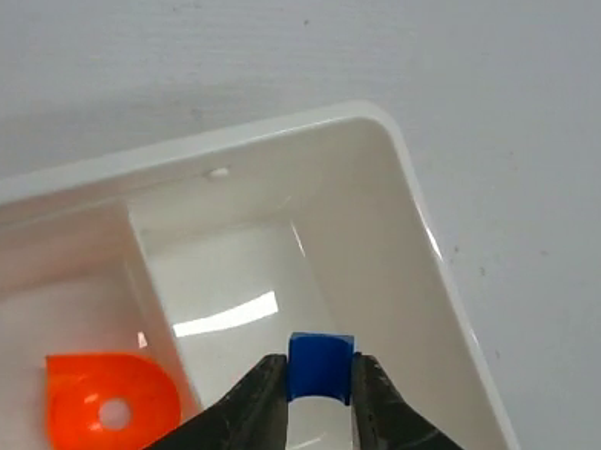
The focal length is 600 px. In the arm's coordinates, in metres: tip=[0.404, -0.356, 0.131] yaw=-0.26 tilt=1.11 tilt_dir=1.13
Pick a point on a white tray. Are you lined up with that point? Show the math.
White tray: pixel (223, 241)
Going straight down, the gripper lands at: (327, 367)
Error right in the picture ≈ -0.012 m
Error up in the picture ≈ 0.063 m
Picture right, in the arm's axes = (cos(yaw), sin(yaw)) = (cos(-0.26), sin(-0.26)) = (0.966, -0.257)
Picture up, in the arm's axes = (-sin(yaw), cos(yaw)) = (0.257, 0.966)
Move = error right · picture right + error up · picture up = -0.012 · (0.966, -0.257) + 0.063 · (0.257, 0.966) = (0.005, 0.064) m
New position = tip + move = (0.404, -0.356) + (0.005, 0.064) = (0.409, -0.292) m
Distance to move = √(0.005² + 0.064²) = 0.064 m
Lined up (within 0.02 m)? 0.064 ≥ 0.02, so no
